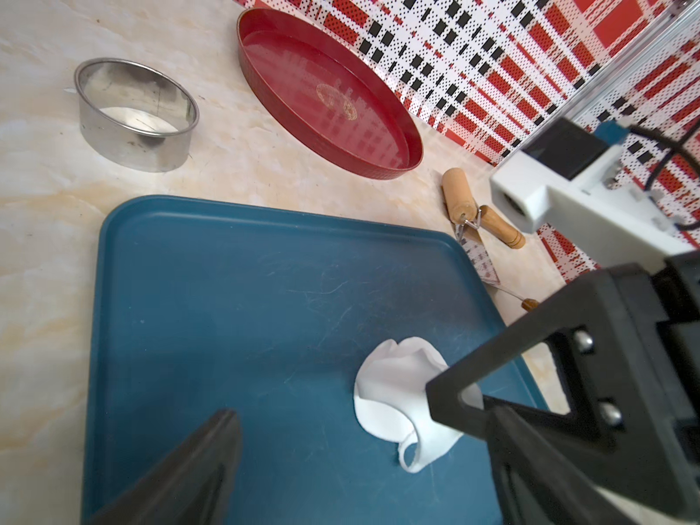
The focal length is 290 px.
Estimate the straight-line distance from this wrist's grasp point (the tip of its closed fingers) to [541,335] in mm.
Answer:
70

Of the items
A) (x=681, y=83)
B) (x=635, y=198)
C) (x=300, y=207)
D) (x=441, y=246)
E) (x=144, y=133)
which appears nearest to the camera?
(x=635, y=198)

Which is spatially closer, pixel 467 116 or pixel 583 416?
pixel 583 416

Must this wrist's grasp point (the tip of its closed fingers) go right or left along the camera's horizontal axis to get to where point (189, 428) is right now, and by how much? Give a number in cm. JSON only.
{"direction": "left", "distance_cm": 8.5}

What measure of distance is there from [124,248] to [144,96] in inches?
5.08

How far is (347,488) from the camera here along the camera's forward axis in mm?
176

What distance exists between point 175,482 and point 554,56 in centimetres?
86.5

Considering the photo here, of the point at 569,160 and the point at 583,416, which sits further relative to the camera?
the point at 569,160

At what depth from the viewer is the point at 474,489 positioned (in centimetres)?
22.3

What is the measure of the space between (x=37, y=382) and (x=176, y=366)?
53 mm

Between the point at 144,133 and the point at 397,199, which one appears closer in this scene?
the point at 144,133

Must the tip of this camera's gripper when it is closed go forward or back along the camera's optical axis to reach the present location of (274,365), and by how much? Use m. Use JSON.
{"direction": "forward", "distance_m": 0.095}

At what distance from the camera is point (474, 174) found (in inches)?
25.44

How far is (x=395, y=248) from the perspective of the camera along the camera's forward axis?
330 mm

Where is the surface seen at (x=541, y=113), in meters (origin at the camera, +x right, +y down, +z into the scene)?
(0.483, -0.352, 0.720)

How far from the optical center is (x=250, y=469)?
0.16 meters

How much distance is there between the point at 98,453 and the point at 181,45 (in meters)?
0.35

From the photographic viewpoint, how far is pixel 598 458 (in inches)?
3.56

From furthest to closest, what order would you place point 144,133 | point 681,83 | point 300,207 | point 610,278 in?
point 681,83 > point 300,207 > point 144,133 > point 610,278

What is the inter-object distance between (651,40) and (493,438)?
903 mm

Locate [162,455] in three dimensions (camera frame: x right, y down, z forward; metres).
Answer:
(-0.088, 0.085, 0.142)

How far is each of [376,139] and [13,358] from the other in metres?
0.43

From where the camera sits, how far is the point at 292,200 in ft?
0.94

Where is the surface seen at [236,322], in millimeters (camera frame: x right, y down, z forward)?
(-72, 36, 193)

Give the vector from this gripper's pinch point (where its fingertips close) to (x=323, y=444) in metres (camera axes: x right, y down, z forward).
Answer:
(-0.019, 0.055, 0.086)

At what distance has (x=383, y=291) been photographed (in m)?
0.28

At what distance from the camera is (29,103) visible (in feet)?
0.65
